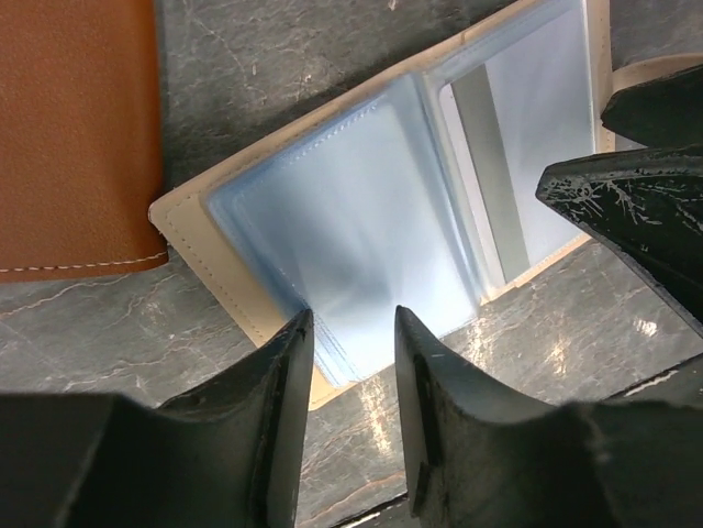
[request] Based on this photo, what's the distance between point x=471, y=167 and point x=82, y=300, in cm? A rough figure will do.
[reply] approx. 13 centimeters
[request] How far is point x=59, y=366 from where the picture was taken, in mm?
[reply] approx. 132 millimeters
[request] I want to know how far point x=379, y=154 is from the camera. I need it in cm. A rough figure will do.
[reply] approx. 13 centimeters
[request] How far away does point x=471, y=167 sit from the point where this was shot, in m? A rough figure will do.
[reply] approx. 0.14 meters
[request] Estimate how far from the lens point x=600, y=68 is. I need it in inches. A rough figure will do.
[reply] approx. 6 inches
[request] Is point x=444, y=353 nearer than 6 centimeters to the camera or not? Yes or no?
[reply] no
